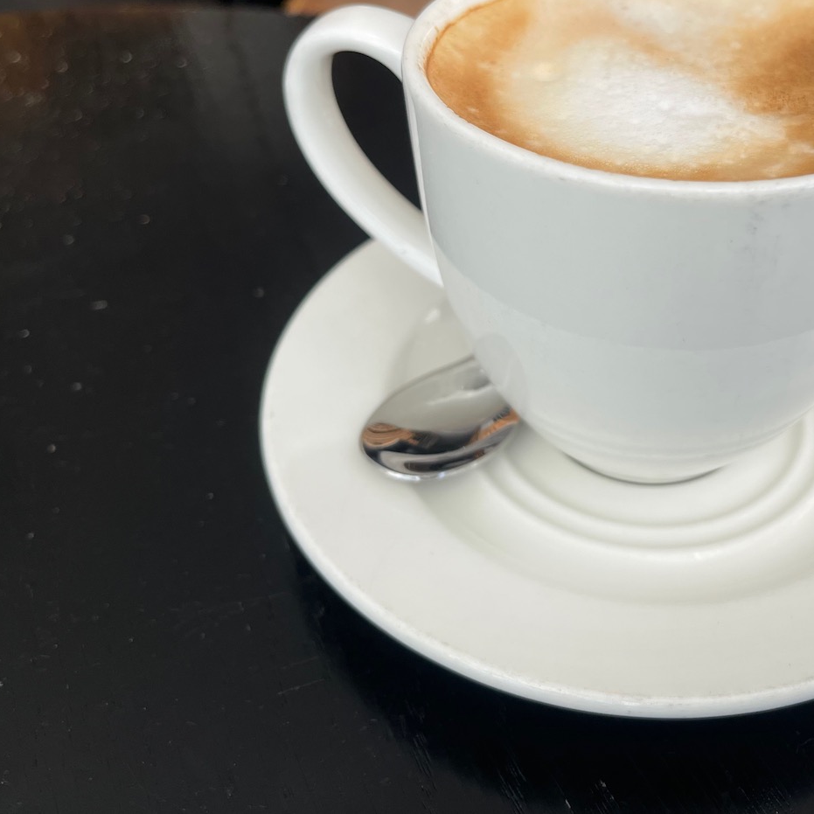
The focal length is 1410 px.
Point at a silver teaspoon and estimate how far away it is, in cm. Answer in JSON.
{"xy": [440, 423], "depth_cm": 28.0}
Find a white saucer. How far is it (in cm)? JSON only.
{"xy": [660, 553], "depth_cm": 26.4}
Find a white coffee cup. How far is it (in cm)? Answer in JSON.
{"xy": [626, 254], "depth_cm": 23.2}
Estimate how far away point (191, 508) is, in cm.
27.8
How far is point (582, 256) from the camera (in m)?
0.234
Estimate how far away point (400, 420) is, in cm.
27.7
